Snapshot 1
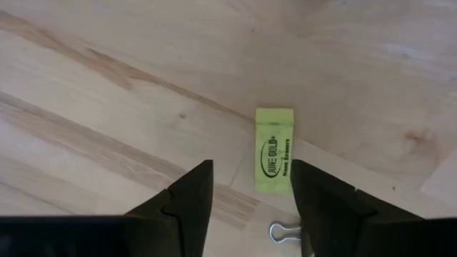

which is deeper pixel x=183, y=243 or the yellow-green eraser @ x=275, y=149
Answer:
The yellow-green eraser @ x=275, y=149
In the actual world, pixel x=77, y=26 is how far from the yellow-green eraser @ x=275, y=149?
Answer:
0.13 meters
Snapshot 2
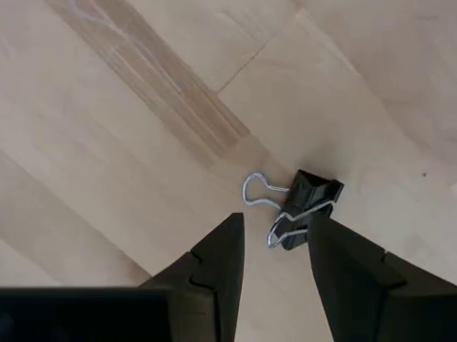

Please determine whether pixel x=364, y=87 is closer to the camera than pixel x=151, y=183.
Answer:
Yep
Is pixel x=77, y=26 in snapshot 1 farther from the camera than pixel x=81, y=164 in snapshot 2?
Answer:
Nope
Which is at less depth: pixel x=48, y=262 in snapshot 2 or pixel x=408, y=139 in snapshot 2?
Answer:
Pixel x=408, y=139 in snapshot 2
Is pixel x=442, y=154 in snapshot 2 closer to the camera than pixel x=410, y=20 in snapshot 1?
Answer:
Nope
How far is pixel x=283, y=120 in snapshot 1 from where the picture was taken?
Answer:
0.12 meters
